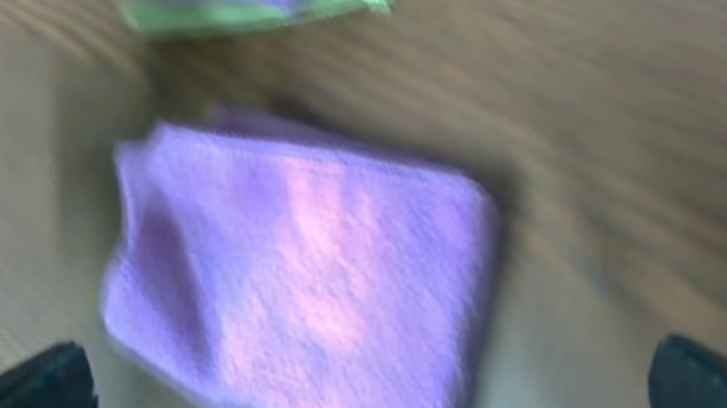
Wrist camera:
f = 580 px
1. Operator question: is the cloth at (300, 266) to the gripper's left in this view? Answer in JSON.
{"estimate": true}
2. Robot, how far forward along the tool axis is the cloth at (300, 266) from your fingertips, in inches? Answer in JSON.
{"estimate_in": 4.7}
